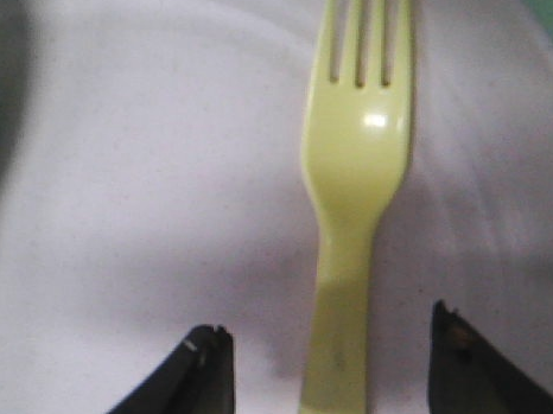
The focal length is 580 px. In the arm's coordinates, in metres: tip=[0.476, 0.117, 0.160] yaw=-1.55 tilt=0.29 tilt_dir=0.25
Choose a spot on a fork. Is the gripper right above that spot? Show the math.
Fork: at (356, 135)
Spot straight below the gripper: (337, 330)
Error right in the image ≈ 0.006 m
Error up in the image ≈ 0.046 m
Image right, in the arm's axes = (cos(yaw), sin(yaw)) = (cos(-1.55), sin(-1.55)) = (0.021, -1.000)
Image up, in the arm's axes = (-sin(yaw), cos(yaw)) = (1.000, 0.021)
Move = error right * image right + error up * image up = 0.006 * (0.021, -1.000) + 0.046 * (1.000, 0.021) = (0.046, -0.005) m
Goal = tip + move = (0.476, 0.117) + (0.046, -0.005) = (0.522, 0.112) m
Length of the move = sqrt(0.046^2 + (-0.005)^2) = 0.046 m
Lined up (within 0.02 m)? 0.046 >= 0.02, so no
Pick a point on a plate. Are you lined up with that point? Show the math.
Plate: at (147, 216)
Spot straight below the gripper: (337, 330)
Error right in the image ≈ -0.047 m
Error up in the image ≈ 0.027 m
Image right, in the arm's axes = (cos(yaw), sin(yaw)) = (cos(-1.55), sin(-1.55)) = (0.021, -1.000)
Image up, in the arm's axes = (-sin(yaw), cos(yaw)) = (1.000, 0.021)
Move = error right * image right + error up * image up = -0.047 * (0.021, -1.000) + 0.027 * (1.000, 0.021) = (0.026, 0.048) m
Goal = tip + move = (0.476, 0.117) + (0.026, 0.048) = (0.502, 0.165) m
Length of the move = sqrt(0.026^2 + 0.048^2) = 0.055 m
Lined up (within 0.02 m)? 0.055 >= 0.02, so no
